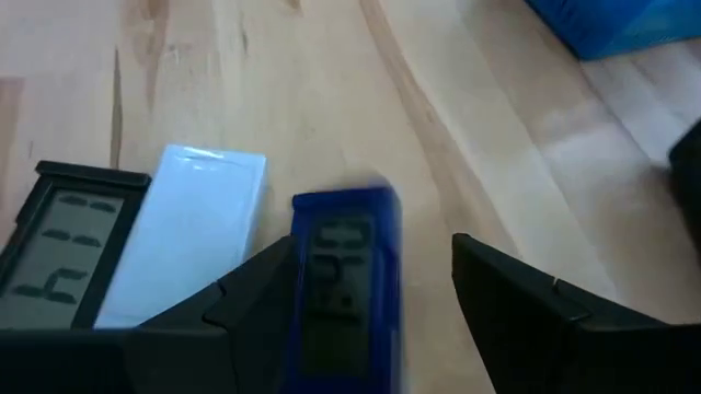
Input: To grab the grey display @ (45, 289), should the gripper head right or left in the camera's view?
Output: Left
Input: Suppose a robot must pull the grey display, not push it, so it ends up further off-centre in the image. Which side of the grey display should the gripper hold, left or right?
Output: Left
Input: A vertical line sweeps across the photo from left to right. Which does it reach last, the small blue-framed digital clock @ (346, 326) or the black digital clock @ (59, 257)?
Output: The small blue-framed digital clock
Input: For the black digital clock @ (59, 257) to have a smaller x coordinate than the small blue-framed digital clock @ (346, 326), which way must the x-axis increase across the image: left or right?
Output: Right
